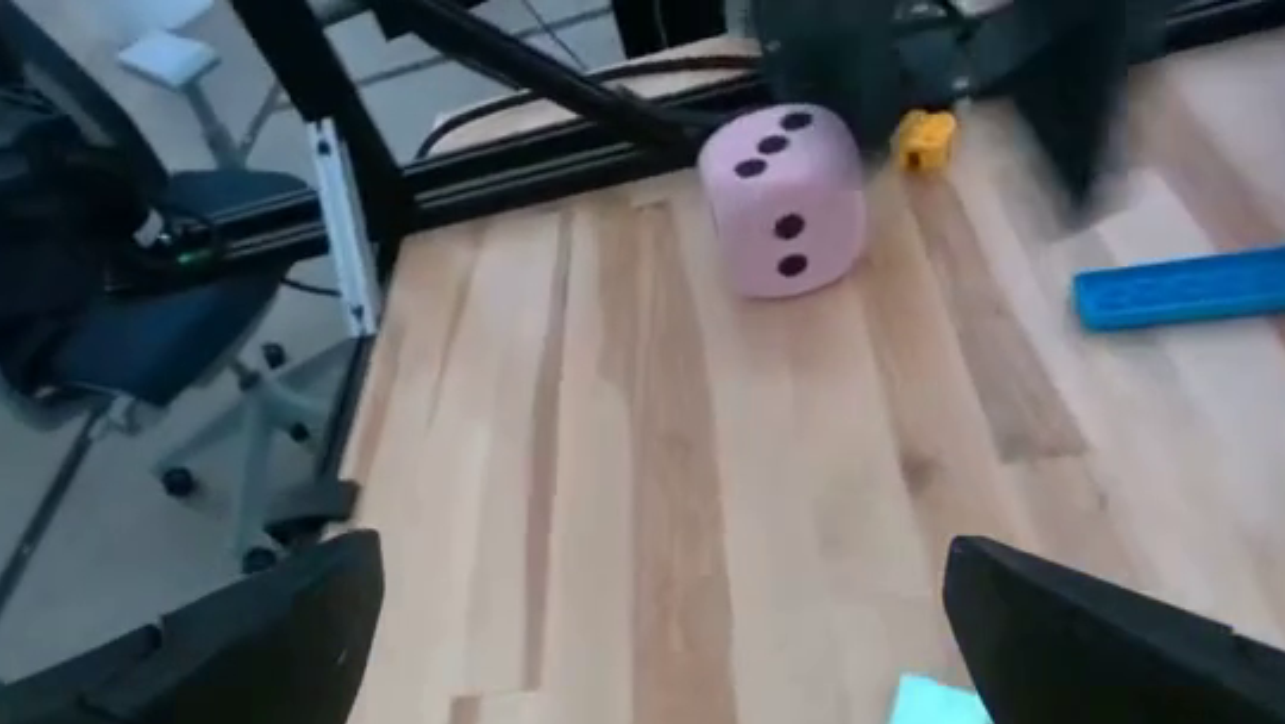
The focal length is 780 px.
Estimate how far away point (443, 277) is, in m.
0.571
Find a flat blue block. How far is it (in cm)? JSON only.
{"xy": [1200, 286], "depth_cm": 37.2}
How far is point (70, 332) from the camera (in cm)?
125.4
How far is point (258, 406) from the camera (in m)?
1.591
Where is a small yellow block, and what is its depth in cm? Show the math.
Pixel: (922, 139)
Edge pixels: (925, 110), (925, 175)
Size in pixels = 175 − 110 = 65 px
True size ≈ 4.2 cm
Distance = focal length × true size / size in pixels = 780 × 4.2 / 65 = 50.4 cm
